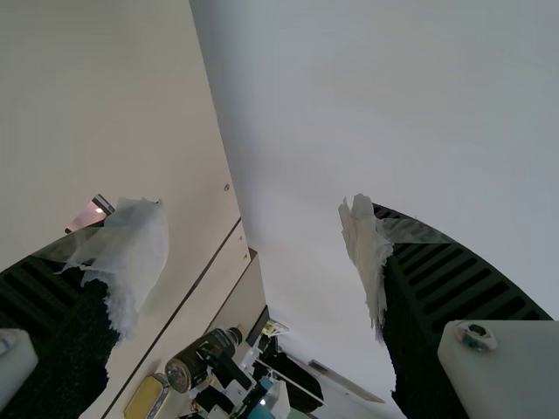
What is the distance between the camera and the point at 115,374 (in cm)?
57.3

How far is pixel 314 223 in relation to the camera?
693 mm

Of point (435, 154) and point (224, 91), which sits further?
point (224, 91)

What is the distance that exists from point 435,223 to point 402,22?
30.1 centimetres

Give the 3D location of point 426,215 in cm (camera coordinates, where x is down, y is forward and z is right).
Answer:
(1.7, 50.7, 21.9)

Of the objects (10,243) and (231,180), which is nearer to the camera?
(10,243)

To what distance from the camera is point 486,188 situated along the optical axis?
16.34 inches

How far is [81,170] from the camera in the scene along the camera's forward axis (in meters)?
0.34

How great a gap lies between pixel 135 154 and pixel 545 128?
432mm

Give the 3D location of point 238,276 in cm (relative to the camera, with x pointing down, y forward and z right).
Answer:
(21.1, 99.3, -11.8)

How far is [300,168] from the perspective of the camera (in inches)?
22.96

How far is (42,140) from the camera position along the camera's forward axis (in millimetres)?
287

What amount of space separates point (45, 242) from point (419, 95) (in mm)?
420

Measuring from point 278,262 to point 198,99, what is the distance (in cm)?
57.1

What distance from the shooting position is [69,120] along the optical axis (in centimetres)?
30.0

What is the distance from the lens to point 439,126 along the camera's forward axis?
1.264 ft
